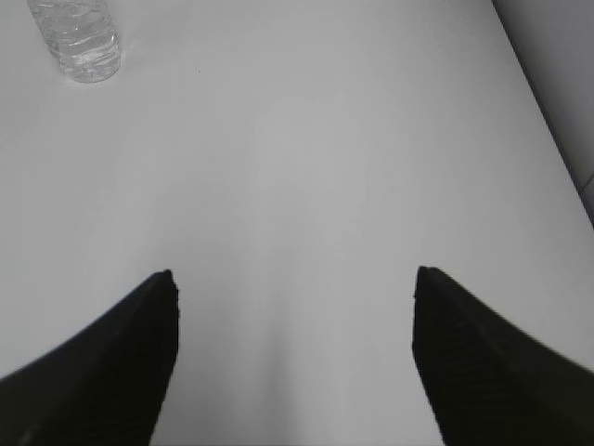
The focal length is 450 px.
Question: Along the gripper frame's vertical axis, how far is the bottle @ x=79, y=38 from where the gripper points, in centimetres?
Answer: Up: 3.5 centimetres.

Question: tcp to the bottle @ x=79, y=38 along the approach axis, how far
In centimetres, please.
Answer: About 39.5 centimetres.

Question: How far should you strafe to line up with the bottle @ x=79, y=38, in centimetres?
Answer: Left: 20.8 centimetres.

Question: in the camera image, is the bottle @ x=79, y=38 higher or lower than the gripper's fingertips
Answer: Higher.

